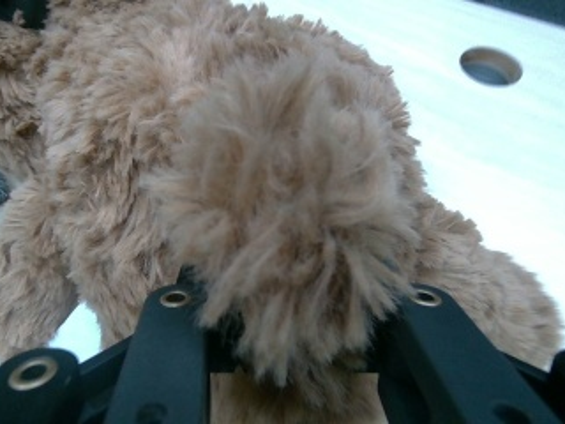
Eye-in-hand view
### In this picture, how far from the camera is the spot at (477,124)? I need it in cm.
About 30.8 centimeters

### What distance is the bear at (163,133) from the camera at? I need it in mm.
About 90 millimeters

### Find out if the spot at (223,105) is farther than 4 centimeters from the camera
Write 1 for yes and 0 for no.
1

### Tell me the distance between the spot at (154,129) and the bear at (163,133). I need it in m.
About 0.003 meters

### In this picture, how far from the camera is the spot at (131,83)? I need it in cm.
About 10.2 centimeters

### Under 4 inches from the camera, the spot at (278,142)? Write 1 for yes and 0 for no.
1

